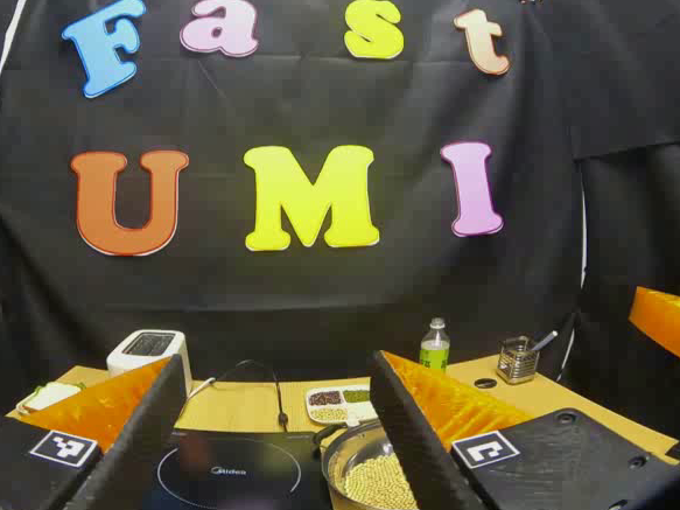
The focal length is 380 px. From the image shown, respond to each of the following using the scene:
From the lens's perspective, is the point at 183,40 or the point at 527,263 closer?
the point at 183,40

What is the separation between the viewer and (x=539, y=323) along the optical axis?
1.003 metres

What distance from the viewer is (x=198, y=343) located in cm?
87.6

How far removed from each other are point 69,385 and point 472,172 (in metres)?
1.167

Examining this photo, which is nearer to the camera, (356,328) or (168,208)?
(168,208)

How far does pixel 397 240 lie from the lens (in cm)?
95.3

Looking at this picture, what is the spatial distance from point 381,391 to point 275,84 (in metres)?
0.921

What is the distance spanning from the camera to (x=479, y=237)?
0.974 m

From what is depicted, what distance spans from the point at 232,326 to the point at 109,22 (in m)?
1.057

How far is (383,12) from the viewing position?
2.868 ft

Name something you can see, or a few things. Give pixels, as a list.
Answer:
- flat black induction cooktop [236, 496]

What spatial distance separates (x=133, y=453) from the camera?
78 millimetres

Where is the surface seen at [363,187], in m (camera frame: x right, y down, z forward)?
(0.061, -0.193, 0.929)

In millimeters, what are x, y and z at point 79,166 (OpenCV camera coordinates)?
(-660, -236, 754)

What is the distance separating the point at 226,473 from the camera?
431 mm

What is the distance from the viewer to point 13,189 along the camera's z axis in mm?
677

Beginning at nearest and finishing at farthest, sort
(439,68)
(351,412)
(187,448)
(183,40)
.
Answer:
(187,448) < (351,412) < (183,40) < (439,68)

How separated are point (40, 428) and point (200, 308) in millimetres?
854
